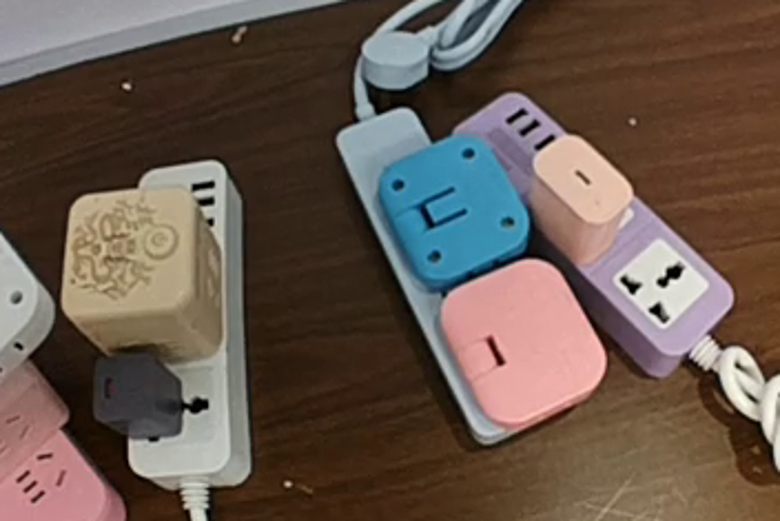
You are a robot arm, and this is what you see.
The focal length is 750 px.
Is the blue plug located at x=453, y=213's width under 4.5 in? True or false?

true

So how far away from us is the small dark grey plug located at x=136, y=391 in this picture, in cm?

It's roughly 27.2 cm from the lens.

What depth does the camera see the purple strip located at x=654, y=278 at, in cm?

Roughly 33.7 cm.

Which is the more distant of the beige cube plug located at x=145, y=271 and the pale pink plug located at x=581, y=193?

The farther one is the pale pink plug.

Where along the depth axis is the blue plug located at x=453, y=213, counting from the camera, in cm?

It's roughly 33.4 cm from the lens.

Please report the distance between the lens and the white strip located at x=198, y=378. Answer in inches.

Approximately 12.1 in.

